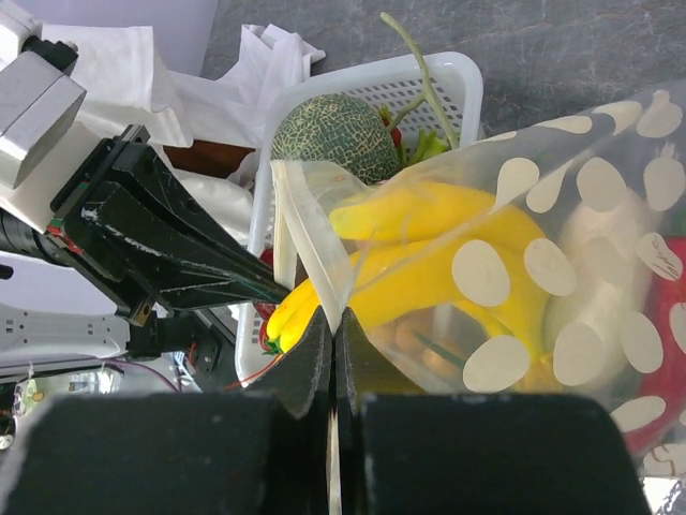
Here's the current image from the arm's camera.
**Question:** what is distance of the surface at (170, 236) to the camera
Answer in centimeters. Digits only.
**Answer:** 22.5

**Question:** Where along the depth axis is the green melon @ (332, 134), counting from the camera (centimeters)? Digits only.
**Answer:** 33.9

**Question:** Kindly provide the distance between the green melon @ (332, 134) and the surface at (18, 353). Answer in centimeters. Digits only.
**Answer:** 47.6

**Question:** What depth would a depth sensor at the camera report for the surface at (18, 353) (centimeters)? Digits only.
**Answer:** 50.8

